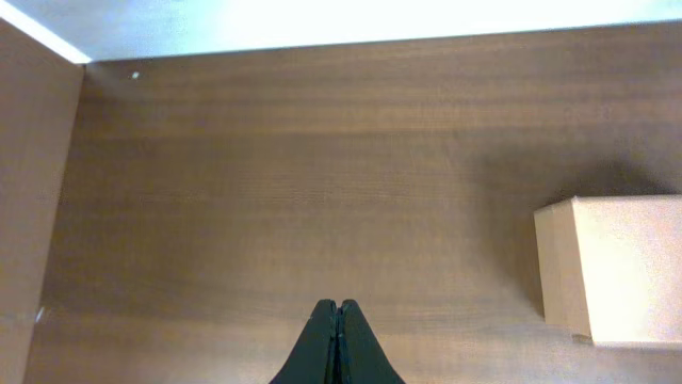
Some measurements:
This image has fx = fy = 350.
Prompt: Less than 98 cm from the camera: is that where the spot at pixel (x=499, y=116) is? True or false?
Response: True

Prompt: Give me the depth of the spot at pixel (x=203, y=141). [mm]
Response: I'd say 544 mm.

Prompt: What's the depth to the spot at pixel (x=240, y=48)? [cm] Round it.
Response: Maybe 57 cm.

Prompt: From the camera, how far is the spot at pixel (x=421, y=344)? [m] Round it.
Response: The depth is 0.44 m.

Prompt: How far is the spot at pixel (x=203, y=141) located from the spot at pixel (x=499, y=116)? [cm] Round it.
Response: Looks like 44 cm.

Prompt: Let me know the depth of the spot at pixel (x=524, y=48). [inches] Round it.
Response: Close to 20 in.

